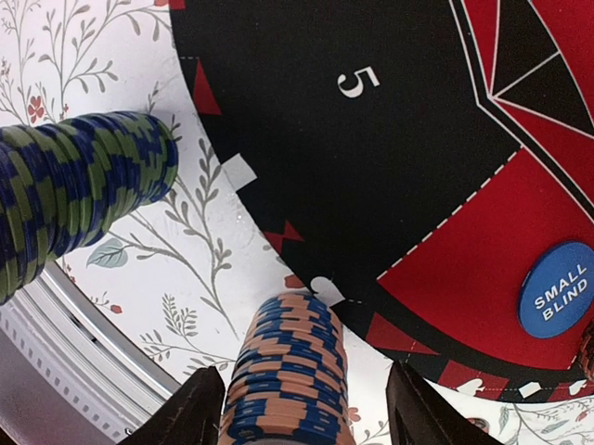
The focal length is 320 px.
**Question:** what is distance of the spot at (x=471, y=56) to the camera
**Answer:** 91 millimetres

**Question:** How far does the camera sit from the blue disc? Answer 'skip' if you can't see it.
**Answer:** 105 millimetres

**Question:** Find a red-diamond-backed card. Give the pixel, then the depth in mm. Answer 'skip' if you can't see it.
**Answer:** skip

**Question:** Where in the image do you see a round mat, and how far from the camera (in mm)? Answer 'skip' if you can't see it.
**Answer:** (x=371, y=168), 108 millimetres

